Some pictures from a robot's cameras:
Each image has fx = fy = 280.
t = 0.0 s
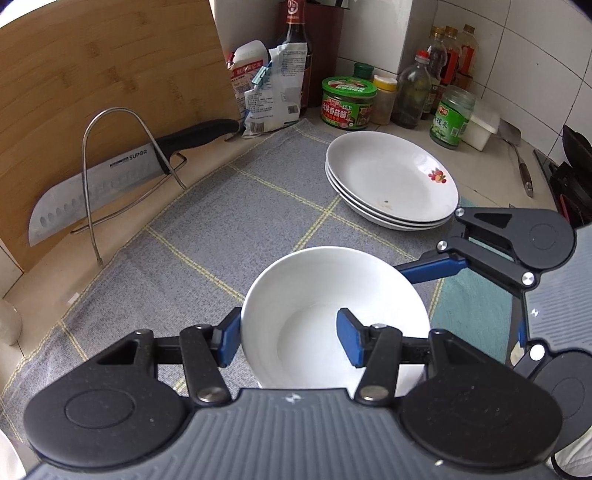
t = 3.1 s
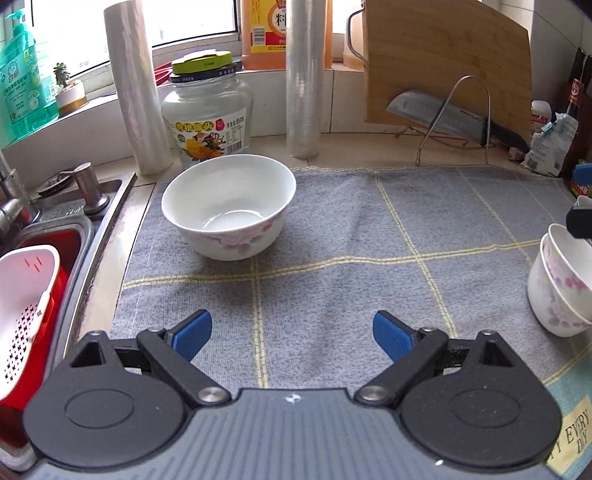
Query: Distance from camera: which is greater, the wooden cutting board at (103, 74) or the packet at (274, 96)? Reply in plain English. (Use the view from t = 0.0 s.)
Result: I'd go with the packet.
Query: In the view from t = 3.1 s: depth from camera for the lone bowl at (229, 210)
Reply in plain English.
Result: That's 10.5 inches.
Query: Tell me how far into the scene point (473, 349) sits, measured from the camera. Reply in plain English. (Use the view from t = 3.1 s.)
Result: The depth is 2.9 inches.
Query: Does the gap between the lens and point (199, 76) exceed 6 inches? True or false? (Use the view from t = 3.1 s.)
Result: True
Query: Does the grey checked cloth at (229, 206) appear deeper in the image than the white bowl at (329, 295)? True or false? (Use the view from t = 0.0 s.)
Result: True
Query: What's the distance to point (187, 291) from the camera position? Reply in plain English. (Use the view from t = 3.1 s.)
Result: Maybe 8.3 inches.
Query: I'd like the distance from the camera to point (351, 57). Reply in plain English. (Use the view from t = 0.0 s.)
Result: I'd say 19.4 inches.
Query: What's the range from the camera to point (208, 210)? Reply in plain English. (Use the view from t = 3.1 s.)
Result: 10.1 inches, roughly.
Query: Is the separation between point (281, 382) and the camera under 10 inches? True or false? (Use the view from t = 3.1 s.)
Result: True
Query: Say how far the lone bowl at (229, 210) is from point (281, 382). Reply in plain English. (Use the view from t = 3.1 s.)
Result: Just about 6.8 inches.
